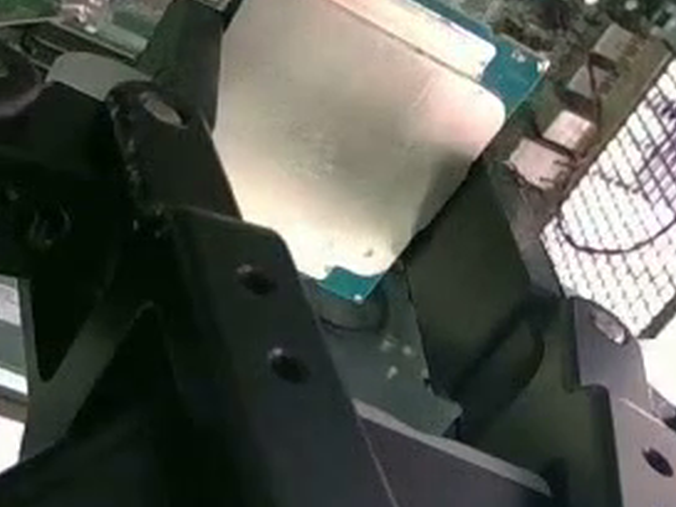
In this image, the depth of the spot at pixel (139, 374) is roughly 0.087m.
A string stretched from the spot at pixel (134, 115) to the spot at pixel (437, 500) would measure 0.051m.
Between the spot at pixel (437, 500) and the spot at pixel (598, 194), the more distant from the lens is the spot at pixel (598, 194).
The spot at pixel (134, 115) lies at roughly 0.105m from the camera.
